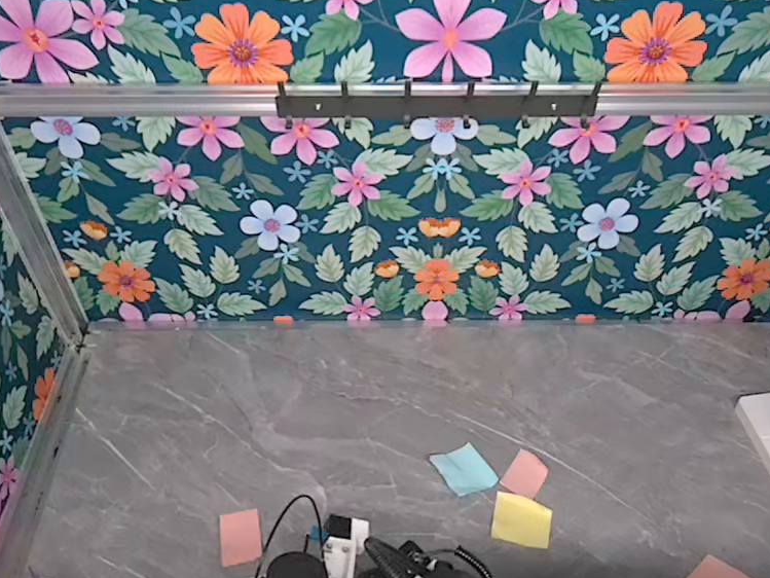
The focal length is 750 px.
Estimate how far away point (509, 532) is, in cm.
99.6
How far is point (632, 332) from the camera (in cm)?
123.0
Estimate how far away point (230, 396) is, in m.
1.140
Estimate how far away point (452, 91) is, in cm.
95.0
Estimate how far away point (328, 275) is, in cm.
119.0
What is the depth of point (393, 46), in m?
0.909
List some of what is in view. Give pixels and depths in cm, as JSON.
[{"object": "black hook rail", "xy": [346, 104], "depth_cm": 93.6}]
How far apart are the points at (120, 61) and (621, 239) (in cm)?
73.4
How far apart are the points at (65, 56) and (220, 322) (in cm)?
46.3
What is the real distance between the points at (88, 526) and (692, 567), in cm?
78.9
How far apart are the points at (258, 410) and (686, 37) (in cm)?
74.7
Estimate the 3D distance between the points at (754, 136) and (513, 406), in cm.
48.9
